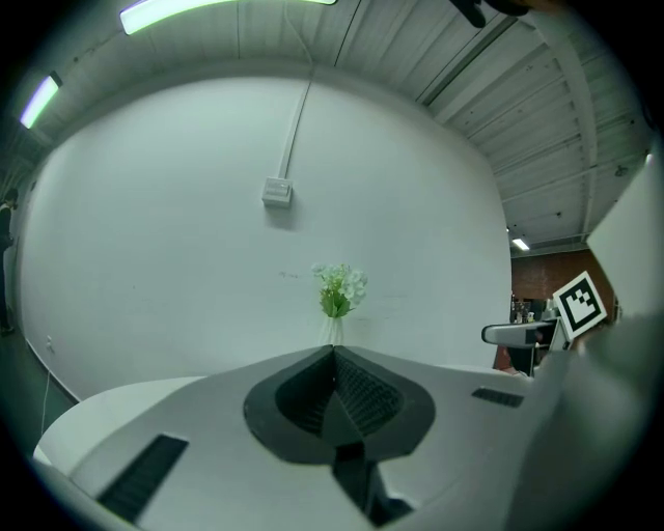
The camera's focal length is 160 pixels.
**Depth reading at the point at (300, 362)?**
Approx. 8.6 cm.

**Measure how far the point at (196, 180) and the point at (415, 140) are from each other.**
Approx. 115.4 cm.

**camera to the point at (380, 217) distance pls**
Approx. 59.9 cm.

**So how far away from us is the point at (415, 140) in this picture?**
Approx. 73.7 cm.

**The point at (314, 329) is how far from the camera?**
Approx. 49.3 cm.

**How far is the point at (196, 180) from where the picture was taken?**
Approx. 42.6 cm.

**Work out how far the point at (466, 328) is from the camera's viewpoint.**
Approx. 69.9 cm.

